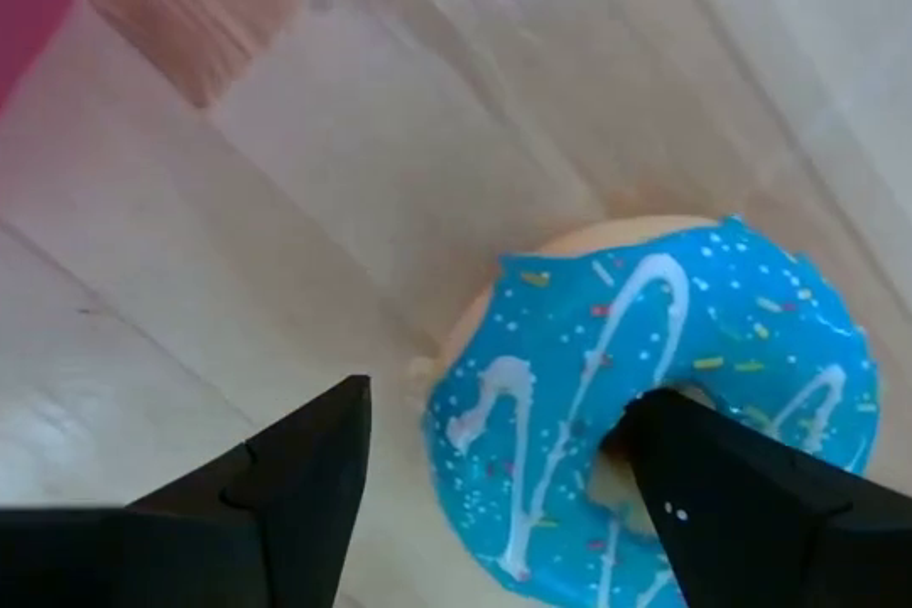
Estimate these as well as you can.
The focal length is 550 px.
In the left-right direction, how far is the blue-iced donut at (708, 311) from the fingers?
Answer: Just about 30 millimeters right.
